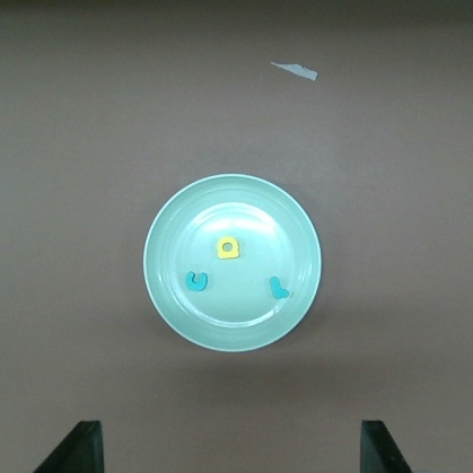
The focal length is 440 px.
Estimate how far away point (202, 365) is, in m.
0.518
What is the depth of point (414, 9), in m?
0.493
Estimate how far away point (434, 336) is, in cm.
51.1
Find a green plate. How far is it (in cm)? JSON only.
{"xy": [233, 247], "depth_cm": 50.4}
